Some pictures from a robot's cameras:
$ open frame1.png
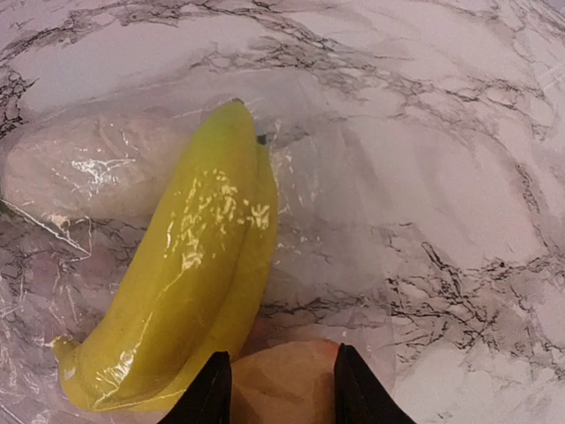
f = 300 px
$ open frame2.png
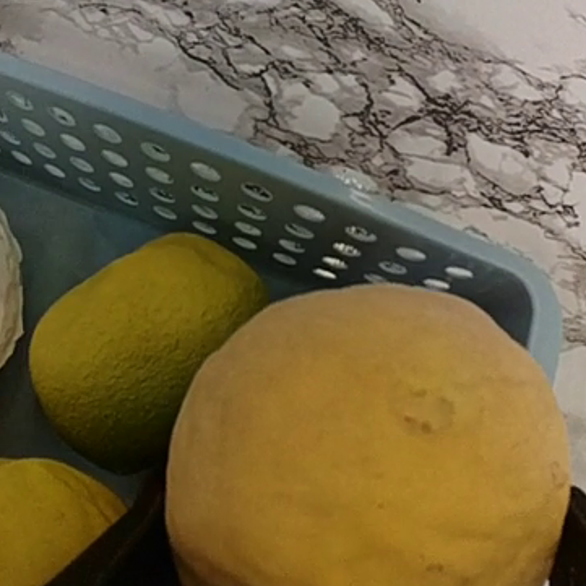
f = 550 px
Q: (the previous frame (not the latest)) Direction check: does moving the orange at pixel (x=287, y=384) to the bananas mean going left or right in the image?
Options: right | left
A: left
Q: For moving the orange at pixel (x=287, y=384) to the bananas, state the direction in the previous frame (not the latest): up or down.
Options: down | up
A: up
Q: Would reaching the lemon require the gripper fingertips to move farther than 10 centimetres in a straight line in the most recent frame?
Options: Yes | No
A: No
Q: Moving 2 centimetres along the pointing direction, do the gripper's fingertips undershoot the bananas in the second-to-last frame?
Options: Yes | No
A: No
